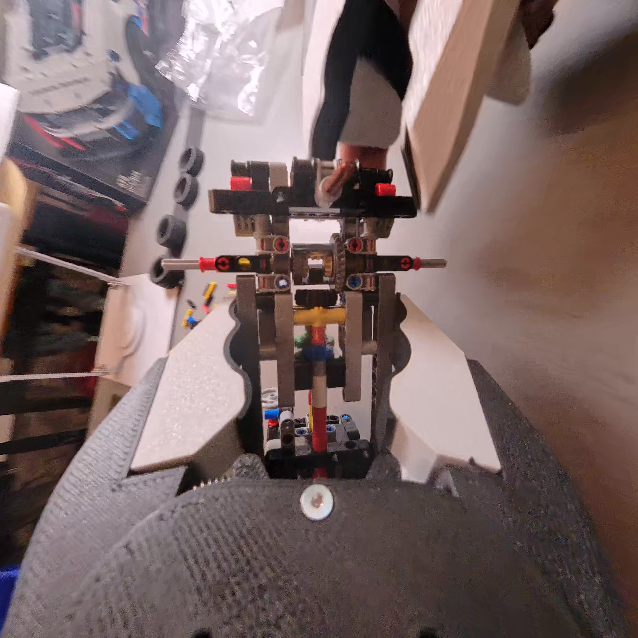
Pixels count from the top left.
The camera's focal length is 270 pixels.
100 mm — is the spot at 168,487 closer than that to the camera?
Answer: yes
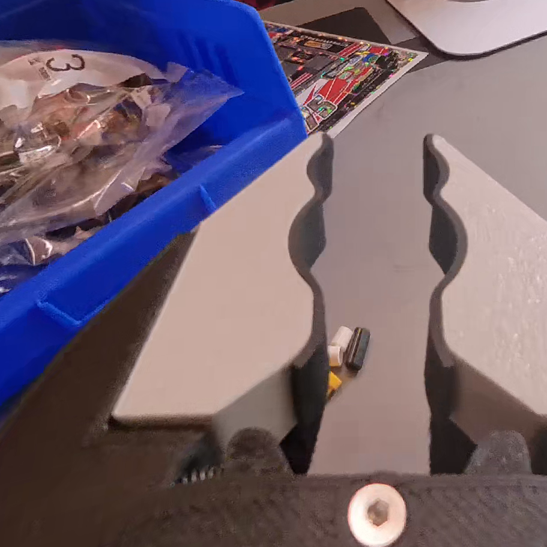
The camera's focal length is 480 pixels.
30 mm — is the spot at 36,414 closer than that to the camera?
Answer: no
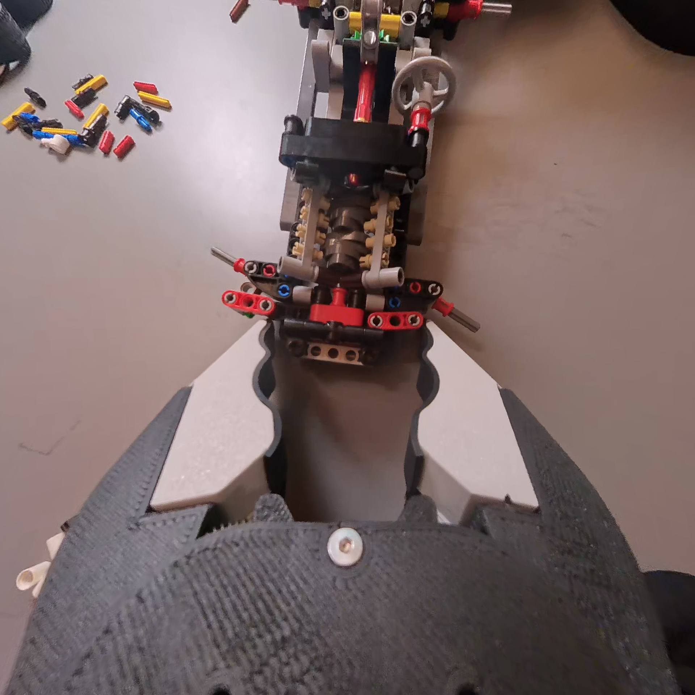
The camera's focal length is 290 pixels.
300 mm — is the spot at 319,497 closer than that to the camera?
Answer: yes
